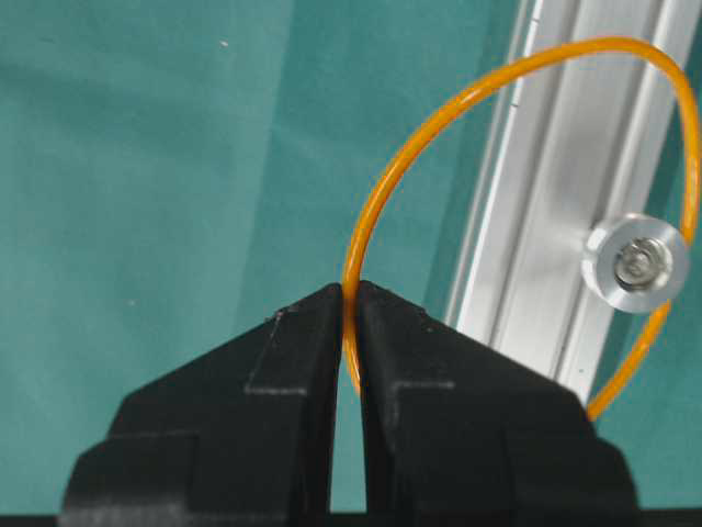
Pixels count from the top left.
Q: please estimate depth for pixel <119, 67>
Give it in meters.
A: Approximately 0.283 m.
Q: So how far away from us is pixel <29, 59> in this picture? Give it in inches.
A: Approximately 11.1 in.
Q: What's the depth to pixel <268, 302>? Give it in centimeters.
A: Approximately 30.8 cm.
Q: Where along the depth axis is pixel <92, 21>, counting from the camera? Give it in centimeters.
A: Approximately 27.8 cm.
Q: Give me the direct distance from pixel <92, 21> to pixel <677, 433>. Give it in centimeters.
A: Approximately 31.0 cm.
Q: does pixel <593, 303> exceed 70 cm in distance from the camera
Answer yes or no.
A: No.
